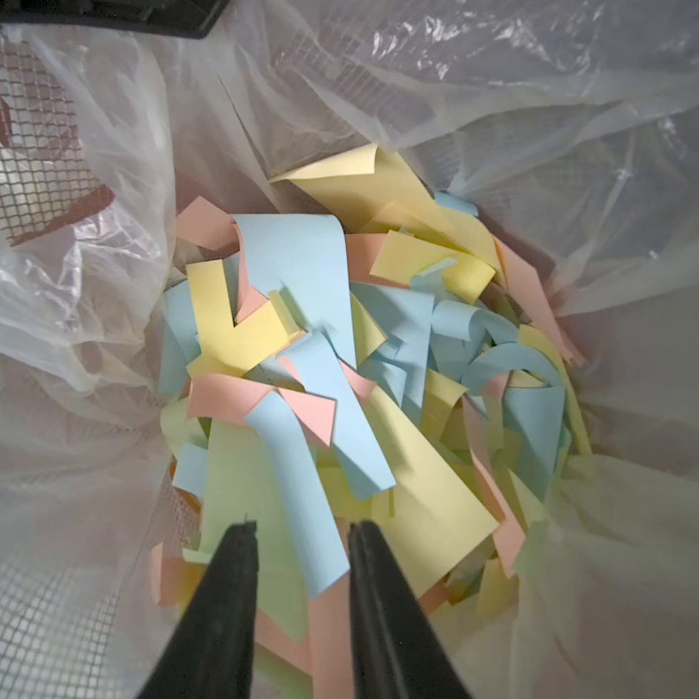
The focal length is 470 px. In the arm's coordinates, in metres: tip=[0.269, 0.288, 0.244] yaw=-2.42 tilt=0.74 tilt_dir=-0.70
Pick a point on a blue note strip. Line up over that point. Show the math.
Blue note strip: pixel (299, 490)
Where the gripper would land: (339, 493)
Offset right in the image: about -0.013 m
Offset up in the image: about 0.002 m
Image right, in the arm's axes = (cos(yaw), sin(yaw)) = (cos(-2.42), sin(-2.42)) = (-0.751, -0.661)
Image up, in the arm's axes = (-sin(yaw), cos(yaw)) = (0.661, -0.751)
Move = offset right * image right + offset up * image up = -0.013 * (-0.751, -0.661) + 0.002 * (0.661, -0.751) = (0.011, 0.007) m
Goal = tip + move = (0.269, 0.288) + (0.011, 0.007) = (0.280, 0.295) m
Distance to move = sqrt(0.011^2 + 0.007^2) = 0.013 m
Already lined up (within 0.02 m)? 0.013 < 0.02, so yes
